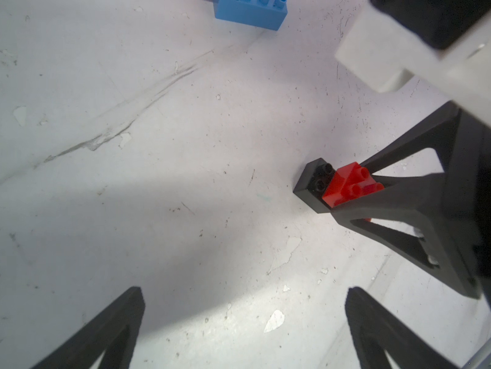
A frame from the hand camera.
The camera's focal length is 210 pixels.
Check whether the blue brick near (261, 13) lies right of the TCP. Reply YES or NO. YES
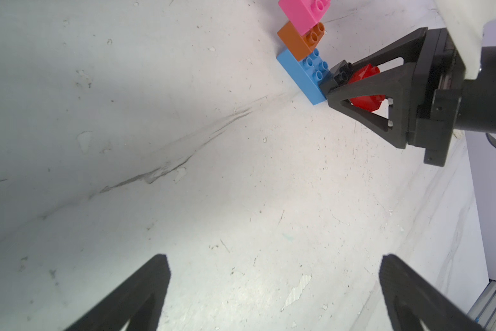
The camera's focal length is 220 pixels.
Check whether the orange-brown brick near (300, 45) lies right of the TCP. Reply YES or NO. YES
